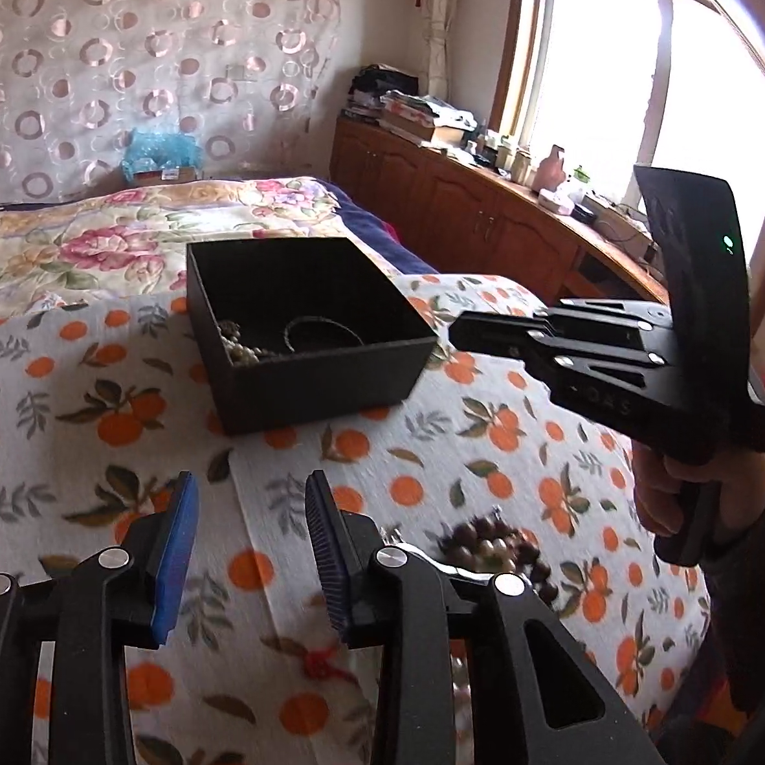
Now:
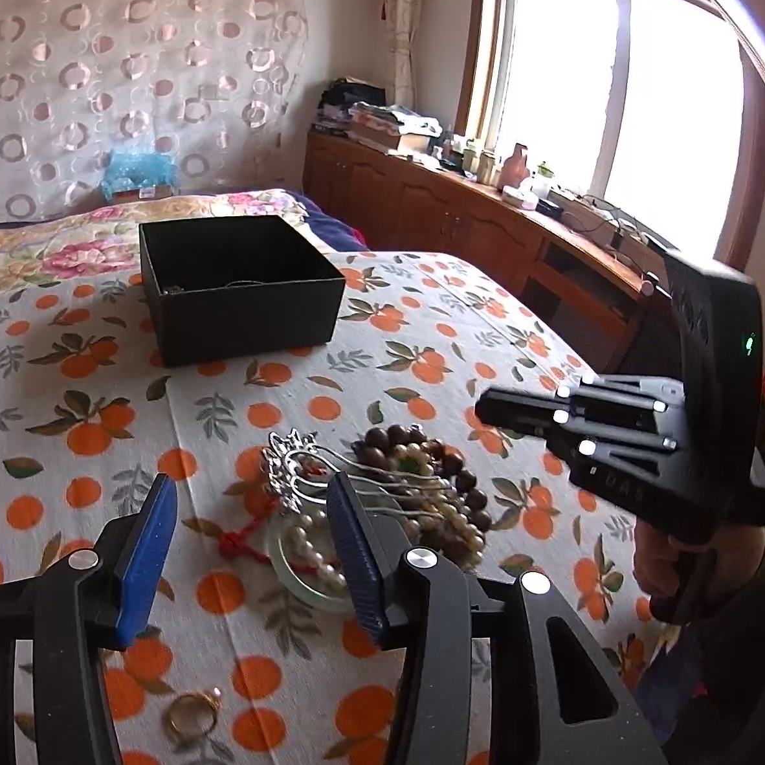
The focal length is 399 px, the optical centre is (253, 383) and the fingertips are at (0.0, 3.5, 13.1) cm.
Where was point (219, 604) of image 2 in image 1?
[304, 727]
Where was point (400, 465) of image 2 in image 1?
[484, 564]
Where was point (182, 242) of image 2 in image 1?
[238, 268]
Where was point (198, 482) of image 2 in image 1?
[276, 591]
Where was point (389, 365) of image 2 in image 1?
[468, 431]
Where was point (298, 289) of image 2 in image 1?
[389, 353]
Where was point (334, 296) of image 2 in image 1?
[422, 356]
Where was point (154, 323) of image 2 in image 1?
[208, 373]
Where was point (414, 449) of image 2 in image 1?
[500, 547]
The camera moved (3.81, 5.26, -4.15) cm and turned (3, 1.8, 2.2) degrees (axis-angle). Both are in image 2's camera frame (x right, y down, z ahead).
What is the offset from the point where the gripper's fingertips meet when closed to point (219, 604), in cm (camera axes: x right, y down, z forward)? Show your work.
Same point in image 1: (304, 727)
Lens distortion: too large to triangulate
Depth by eye: about 15.5 cm
Right of the camera: about -1.5 cm
Down from the camera: about 9.7 cm
From the fingertips = (right, down, depth) - fingertips = (-1.5, 9.7, 15.5) - (0.0, 3.5, 13.1) = (-1.5, 6.2, 2.4) cm
Is that point where the fingertips would close? no
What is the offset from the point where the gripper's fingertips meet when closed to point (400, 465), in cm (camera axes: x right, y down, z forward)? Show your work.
Same point in image 1: (484, 564)
Lens distortion: too large to triangulate
Depth by eye: about 20.9 cm
Right of the camera: about 8.2 cm
Down from the camera: about 4.6 cm
From the fingertips = (right, down, depth) - fingertips = (8.2, 4.6, 20.9) - (0.0, 3.5, 13.1) = (8.2, 1.1, 7.8) cm
Is that point where the fingertips would close? no
